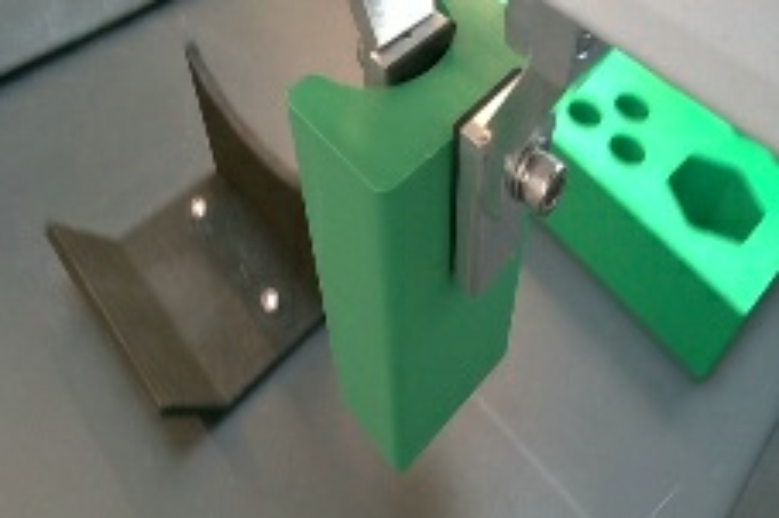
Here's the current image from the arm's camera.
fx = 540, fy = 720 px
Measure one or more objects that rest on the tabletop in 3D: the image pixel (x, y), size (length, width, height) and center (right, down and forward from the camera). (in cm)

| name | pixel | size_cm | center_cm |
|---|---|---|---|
| black curved bracket | [204, 296] | [11.7, 10.3, 5.5] | [-10.7, 1.0, 30.0] |

